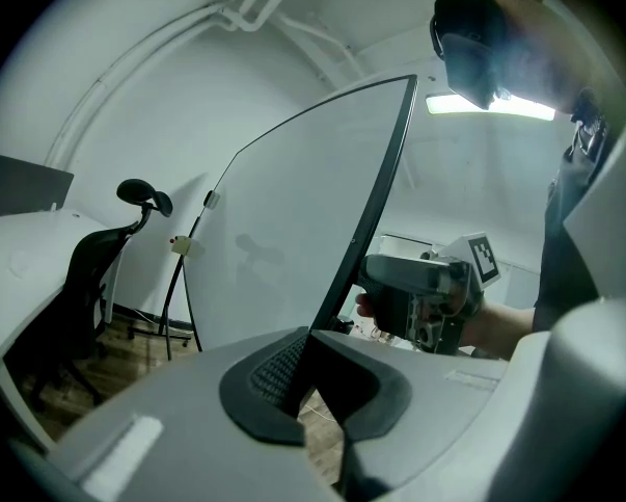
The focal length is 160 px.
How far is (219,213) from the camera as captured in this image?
0.648m

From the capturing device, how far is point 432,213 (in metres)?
2.530

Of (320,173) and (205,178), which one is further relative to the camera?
(205,178)

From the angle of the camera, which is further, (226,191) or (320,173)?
(226,191)

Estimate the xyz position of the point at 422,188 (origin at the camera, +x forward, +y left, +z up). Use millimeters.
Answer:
(2753, -2249, 1291)

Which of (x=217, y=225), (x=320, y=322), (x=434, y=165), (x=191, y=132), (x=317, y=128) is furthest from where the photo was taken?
(x=434, y=165)

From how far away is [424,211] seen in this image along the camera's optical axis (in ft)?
8.668

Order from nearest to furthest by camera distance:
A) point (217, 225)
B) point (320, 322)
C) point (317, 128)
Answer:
point (320, 322) → point (317, 128) → point (217, 225)

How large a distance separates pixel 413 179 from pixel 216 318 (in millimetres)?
3731

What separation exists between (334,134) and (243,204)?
34.5cm

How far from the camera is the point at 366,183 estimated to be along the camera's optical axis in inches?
8.02

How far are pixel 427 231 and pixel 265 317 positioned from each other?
10.473 ft

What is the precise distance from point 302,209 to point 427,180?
11.647ft

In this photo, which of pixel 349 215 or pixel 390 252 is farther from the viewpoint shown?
pixel 390 252

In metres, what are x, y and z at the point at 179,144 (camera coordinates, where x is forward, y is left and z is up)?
(0.933, 1.136, 0.917)

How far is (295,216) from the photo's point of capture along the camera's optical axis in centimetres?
26.9

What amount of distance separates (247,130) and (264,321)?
177.2 cm

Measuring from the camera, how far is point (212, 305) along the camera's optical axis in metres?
0.382

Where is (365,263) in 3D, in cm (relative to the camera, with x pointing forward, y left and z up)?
(15.3, -5.3, -1.2)

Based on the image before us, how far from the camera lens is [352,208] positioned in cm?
20.3

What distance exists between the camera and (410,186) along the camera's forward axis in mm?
2886

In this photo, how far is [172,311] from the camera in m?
1.165

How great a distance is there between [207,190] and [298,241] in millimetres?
1445
